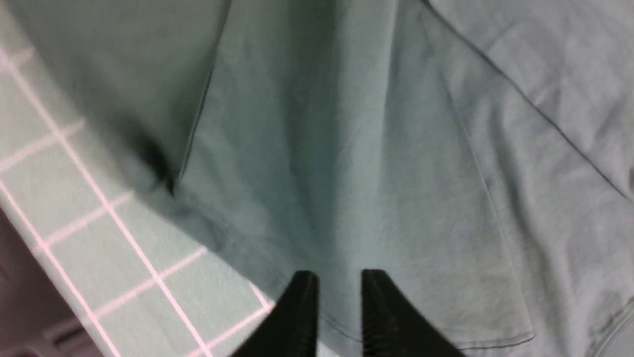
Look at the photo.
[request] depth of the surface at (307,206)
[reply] Looks like 24.8 centimeters.
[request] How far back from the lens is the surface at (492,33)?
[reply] It's roughly 27.6 centimeters from the lens.
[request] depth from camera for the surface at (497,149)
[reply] Roughly 27.6 centimeters from the viewpoint.
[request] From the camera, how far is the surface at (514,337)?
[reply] Roughly 27.3 centimeters.
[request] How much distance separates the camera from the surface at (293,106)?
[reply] 25.7 centimeters or so.
